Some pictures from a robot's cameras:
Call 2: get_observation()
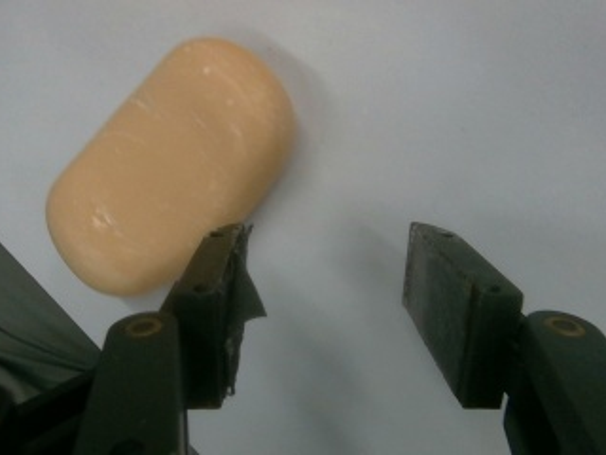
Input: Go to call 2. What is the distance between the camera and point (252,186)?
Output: Approximately 13.4cm.
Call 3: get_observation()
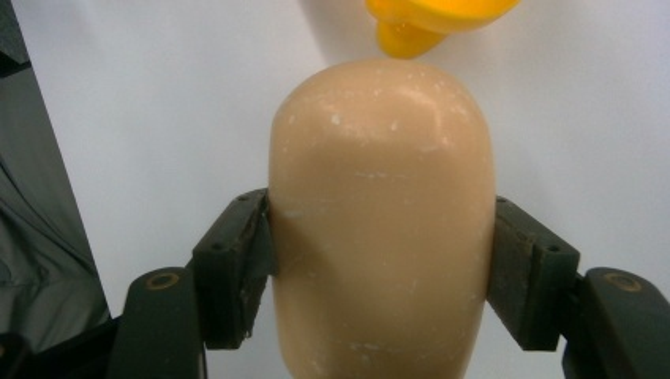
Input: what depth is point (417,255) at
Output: Looks like 7.6cm.
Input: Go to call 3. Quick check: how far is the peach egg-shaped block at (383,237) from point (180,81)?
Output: Just about 15.0cm.
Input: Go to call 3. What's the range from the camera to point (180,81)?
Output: 17.6cm or so.
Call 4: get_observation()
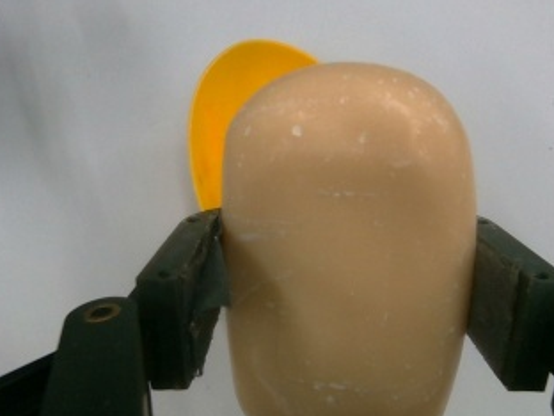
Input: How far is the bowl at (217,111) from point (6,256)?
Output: It's about 14.1cm.
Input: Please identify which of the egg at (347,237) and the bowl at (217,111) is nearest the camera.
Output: The egg, it seems.
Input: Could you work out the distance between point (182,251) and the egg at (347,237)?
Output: About 3.2cm.
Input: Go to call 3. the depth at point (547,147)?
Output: 15.9cm or so.
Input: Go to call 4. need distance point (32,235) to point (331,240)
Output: Close to 20.0cm.
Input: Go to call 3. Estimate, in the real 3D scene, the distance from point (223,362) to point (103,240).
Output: Somewhere around 8.6cm.
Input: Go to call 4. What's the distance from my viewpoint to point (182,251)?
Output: Maybe 7.6cm.
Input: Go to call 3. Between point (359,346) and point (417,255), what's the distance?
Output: Close to 2.6cm.
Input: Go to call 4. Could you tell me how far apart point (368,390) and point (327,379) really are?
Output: Close to 0.9cm.
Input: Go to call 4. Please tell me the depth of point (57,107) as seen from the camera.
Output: Roughly 23.5cm from the viewpoint.
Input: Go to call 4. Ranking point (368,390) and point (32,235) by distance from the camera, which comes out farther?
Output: Point (32,235) sits farther back.
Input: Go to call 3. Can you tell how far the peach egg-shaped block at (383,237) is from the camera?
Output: Maybe 7.6cm.
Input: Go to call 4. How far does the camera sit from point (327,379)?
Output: That's 8.0cm.
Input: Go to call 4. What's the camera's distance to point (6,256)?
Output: 21.3cm, roughly.
